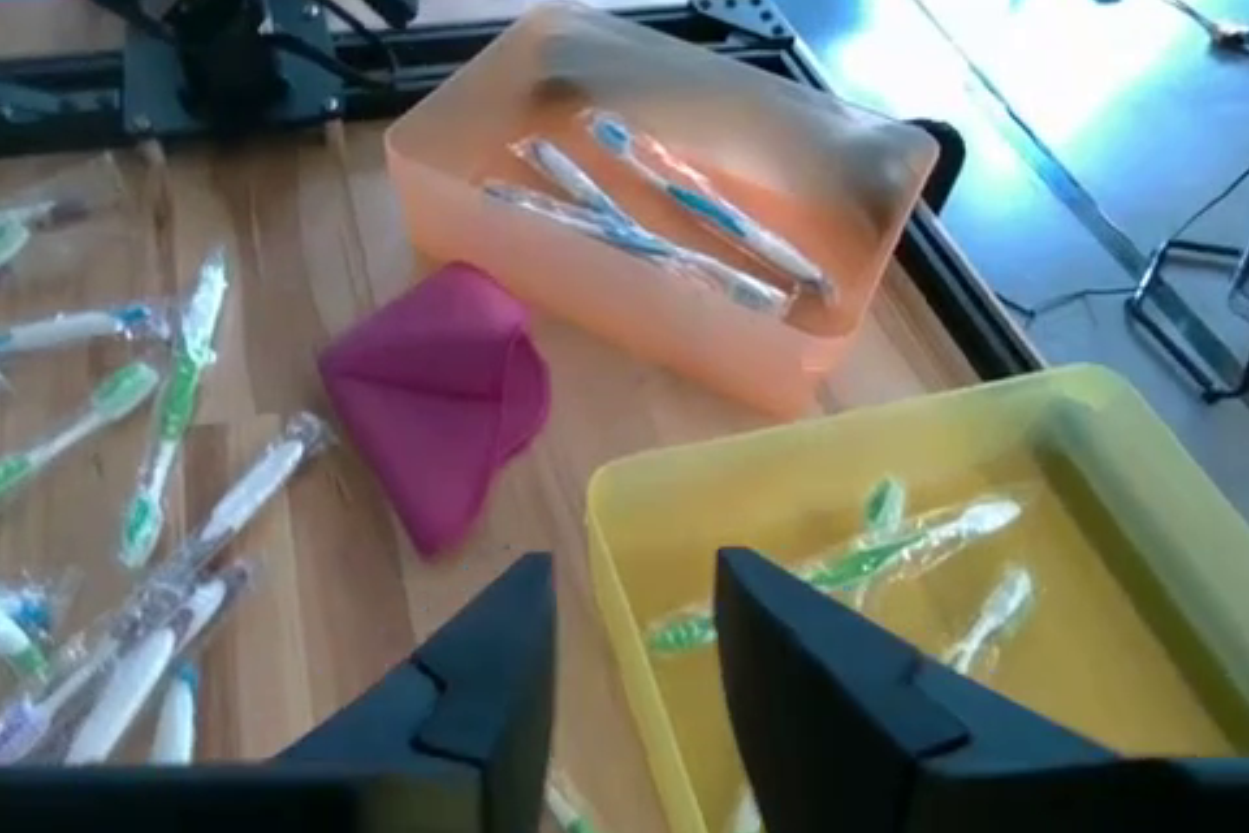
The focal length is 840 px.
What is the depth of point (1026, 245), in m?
1.85
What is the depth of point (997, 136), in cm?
208.7
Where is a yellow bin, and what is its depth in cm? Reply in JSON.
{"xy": [1180, 654], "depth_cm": 36.0}
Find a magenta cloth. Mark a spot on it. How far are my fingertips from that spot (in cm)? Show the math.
Where the fingertips would meet: pixel (651, 576), depth ≈ 10.9 cm
Magenta cloth: pixel (433, 370), depth ≈ 39.9 cm
Forward = object depth − fingertip depth = 39.9 − 10.9 = 29.0 cm
Right of the fingertips ≈ -7.5 cm
Down from the fingertips ≈ -4.8 cm
Total distance = √(forward² + right² + down²) = √(29.0² + (-7.5)² + (-4.8)²) = 30.3 cm
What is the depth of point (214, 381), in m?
0.41
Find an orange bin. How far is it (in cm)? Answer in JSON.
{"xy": [815, 162], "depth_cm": 51.6}
